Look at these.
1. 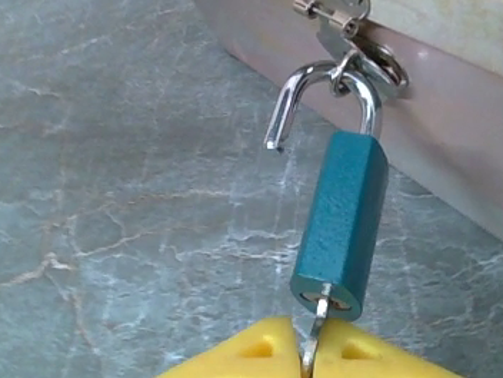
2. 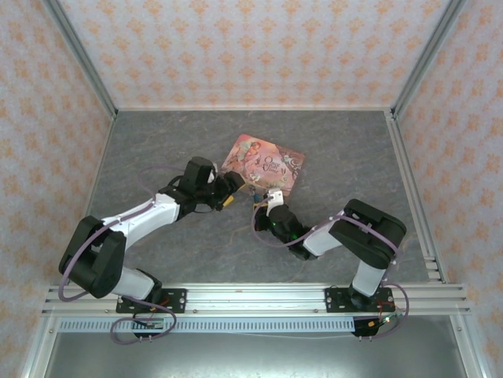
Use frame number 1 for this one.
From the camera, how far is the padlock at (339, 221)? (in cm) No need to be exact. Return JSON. {"result_cm": 9}
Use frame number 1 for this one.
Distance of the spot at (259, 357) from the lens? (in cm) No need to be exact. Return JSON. {"result_cm": 8}
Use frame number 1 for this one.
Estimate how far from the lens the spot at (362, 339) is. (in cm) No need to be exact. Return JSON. {"result_cm": 8}
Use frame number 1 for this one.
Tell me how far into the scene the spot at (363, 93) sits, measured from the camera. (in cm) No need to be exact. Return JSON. {"result_cm": 11}
